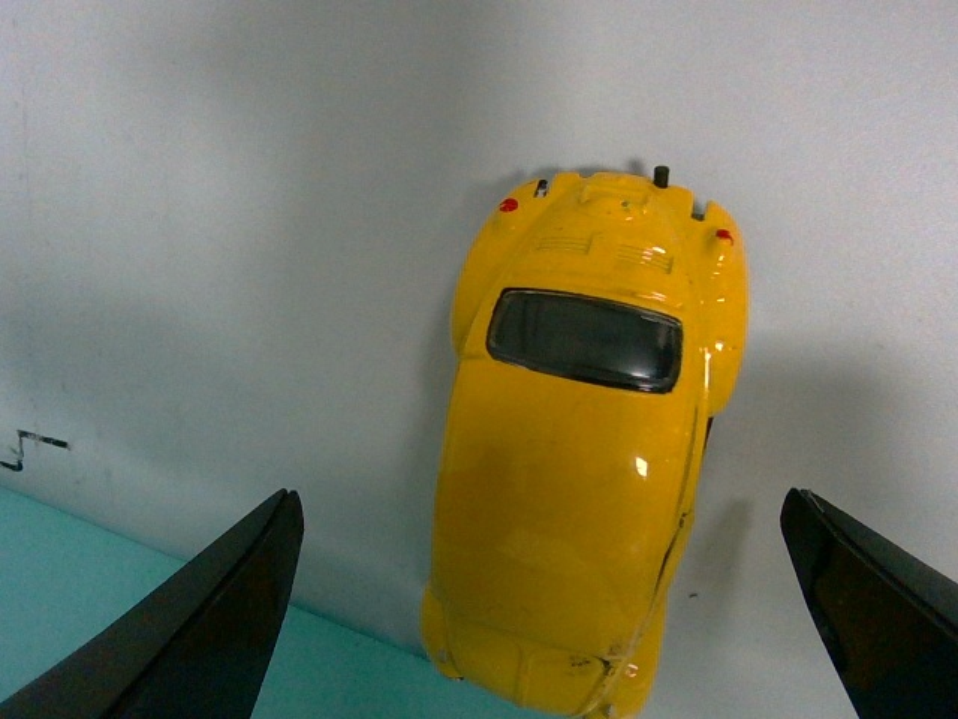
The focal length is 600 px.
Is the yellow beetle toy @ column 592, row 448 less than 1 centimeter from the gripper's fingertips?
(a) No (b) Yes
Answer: (a)
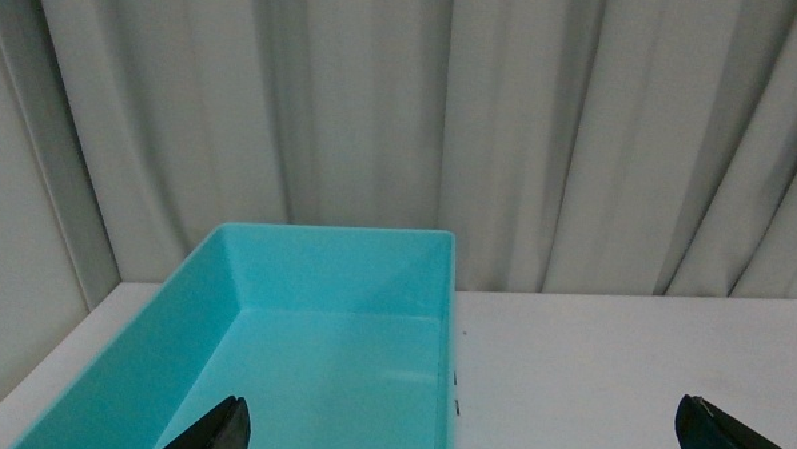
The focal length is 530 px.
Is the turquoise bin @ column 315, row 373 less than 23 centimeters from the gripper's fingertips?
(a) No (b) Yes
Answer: (a)
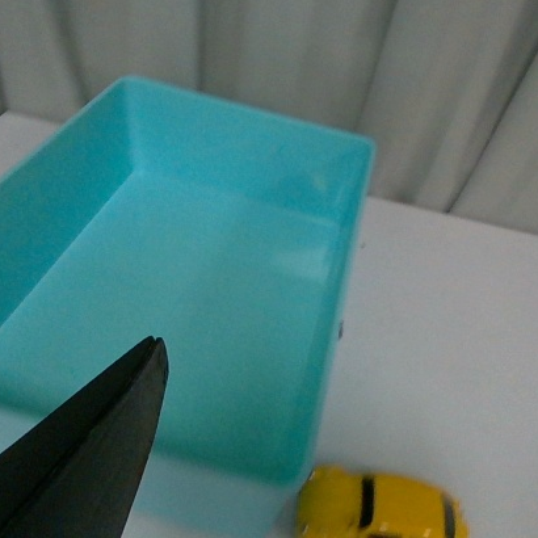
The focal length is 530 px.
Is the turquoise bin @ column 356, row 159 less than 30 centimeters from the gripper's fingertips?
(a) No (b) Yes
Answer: (a)
